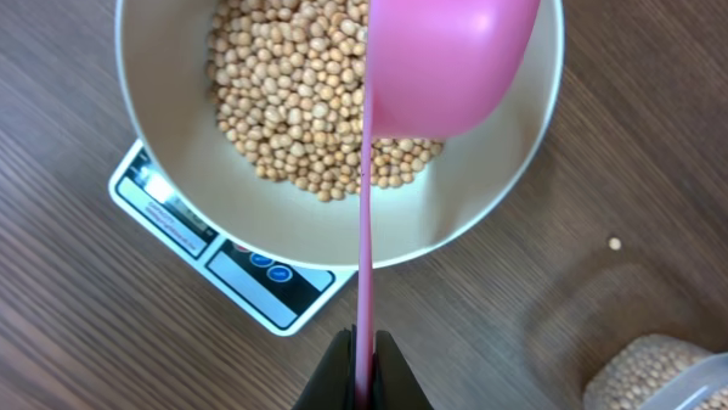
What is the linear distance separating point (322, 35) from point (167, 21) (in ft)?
0.220

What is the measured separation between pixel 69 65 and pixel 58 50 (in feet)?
0.035

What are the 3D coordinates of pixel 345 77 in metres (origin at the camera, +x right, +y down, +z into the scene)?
(-0.009, -0.061, 0.187)

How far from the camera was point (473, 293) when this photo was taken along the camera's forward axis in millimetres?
269

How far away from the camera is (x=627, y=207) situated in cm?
25.9

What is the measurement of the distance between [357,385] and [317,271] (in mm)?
178

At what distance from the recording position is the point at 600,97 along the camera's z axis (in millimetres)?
248

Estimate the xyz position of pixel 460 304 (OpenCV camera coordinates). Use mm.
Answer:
(66, 69, 271)

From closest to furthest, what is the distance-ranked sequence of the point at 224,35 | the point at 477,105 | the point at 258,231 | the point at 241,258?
the point at 477,105 → the point at 258,231 → the point at 224,35 → the point at 241,258

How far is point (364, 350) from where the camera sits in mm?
72

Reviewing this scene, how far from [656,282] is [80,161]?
0.395 m

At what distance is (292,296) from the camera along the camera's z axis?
0.826 feet

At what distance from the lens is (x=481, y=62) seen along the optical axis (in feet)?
0.344

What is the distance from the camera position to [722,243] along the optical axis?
0.861 ft

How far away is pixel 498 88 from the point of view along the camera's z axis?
4.42 inches

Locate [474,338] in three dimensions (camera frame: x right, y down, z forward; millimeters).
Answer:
(77, 94, 275)

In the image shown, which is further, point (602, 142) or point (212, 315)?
point (212, 315)

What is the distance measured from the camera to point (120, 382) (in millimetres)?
282

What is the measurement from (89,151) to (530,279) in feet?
1.001

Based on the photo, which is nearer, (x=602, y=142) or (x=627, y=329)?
(x=602, y=142)

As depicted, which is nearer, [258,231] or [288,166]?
[258,231]

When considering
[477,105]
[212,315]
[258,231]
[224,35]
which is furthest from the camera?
[212,315]

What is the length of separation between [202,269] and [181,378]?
9.2 centimetres
